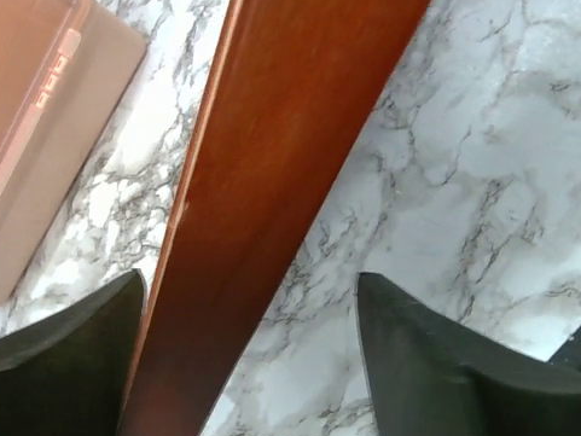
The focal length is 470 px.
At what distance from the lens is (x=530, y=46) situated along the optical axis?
389 mm

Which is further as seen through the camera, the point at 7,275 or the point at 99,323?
the point at 7,275

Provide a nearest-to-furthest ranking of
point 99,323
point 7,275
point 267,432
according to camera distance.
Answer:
point 99,323, point 267,432, point 7,275

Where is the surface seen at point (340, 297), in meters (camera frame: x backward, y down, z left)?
(-0.438, 0.074, -0.045)

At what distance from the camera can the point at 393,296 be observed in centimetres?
12.3

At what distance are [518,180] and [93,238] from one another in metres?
0.46

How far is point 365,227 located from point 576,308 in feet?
0.58

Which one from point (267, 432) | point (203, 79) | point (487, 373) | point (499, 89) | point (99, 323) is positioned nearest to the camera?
point (487, 373)

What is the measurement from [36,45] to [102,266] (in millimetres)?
252

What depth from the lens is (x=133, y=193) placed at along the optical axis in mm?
543

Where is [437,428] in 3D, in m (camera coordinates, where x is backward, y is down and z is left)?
(-0.084, 0.038, -0.026)

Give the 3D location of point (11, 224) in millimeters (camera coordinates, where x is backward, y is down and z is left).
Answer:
(-526, 7, 319)

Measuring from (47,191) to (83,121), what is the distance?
96 mm

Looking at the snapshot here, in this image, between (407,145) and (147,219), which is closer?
(407,145)

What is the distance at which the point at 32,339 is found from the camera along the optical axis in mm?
89

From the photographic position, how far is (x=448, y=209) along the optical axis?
1.331 ft

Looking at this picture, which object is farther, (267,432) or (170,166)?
(170,166)

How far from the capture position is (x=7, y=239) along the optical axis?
53.8 cm

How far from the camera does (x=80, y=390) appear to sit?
98 millimetres

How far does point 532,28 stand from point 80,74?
0.42m

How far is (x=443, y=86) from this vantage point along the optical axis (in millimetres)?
414

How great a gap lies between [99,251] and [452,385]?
54.5 cm

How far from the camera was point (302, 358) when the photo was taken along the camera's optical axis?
1.471 ft
